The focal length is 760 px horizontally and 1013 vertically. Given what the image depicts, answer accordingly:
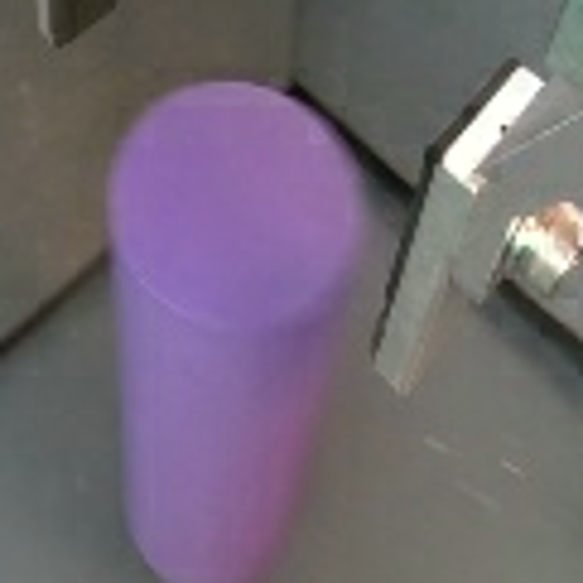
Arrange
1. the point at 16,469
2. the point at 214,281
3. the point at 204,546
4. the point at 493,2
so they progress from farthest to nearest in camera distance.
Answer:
the point at 493,2, the point at 16,469, the point at 204,546, the point at 214,281

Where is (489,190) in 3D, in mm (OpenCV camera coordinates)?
(28, -11, 114)

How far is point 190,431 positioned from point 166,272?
0.105ft

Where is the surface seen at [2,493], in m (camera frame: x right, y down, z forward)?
(-0.087, 0.046, 0.218)

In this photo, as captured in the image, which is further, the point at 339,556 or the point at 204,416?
the point at 339,556

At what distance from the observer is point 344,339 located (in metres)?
0.264

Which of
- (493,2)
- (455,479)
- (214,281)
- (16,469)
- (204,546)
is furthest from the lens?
(493,2)

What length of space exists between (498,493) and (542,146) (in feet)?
0.503

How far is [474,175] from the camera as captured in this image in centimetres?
11.4

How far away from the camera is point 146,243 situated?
0.142 m

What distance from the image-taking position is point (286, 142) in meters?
0.159

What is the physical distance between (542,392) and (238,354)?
155mm

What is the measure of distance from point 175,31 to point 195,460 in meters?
0.144

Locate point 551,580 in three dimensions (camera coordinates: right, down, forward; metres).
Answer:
(0.076, 0.064, 0.234)

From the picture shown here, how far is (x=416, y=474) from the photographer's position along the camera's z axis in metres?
0.243

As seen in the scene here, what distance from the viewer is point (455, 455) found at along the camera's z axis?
0.816ft

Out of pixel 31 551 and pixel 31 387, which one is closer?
pixel 31 551

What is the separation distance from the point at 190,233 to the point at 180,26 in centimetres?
14.2

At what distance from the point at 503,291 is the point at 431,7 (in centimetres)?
8.1

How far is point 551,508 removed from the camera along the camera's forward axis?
0.806 ft

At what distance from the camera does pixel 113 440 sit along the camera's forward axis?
0.232 meters

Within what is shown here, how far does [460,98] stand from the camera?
0.281 metres

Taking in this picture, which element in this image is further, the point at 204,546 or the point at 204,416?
the point at 204,546
